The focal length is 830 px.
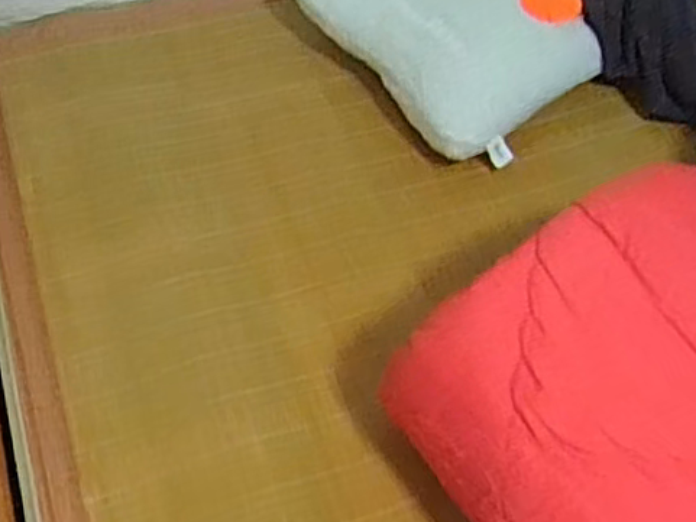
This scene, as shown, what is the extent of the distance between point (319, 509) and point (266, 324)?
0.644 ft

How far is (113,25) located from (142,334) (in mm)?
469

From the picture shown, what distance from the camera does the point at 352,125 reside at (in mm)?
1049

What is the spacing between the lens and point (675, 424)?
2.137ft

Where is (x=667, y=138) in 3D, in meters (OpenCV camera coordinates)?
(0.382, -0.148, 1.018)

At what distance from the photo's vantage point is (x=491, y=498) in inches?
26.25

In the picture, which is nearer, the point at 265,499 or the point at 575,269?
the point at 575,269

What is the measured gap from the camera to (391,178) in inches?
39.39

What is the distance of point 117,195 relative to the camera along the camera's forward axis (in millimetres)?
936

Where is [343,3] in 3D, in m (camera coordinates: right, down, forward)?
(-0.006, -0.334, 1.072)

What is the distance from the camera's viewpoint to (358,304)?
0.884m

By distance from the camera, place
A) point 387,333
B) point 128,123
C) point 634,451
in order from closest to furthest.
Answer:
point 634,451, point 387,333, point 128,123

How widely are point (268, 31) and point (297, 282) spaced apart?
40.3cm

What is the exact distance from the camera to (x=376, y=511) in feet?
2.470

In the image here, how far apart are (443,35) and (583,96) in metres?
0.210

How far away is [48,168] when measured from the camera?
954 millimetres

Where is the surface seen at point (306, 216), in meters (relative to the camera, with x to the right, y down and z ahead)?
(-0.048, -0.051, 0.951)

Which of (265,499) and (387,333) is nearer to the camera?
(265,499)

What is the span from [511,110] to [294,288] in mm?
350

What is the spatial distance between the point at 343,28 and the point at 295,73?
8.6 cm

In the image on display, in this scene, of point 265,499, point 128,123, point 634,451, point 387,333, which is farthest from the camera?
point 128,123

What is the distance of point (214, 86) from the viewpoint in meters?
1.045
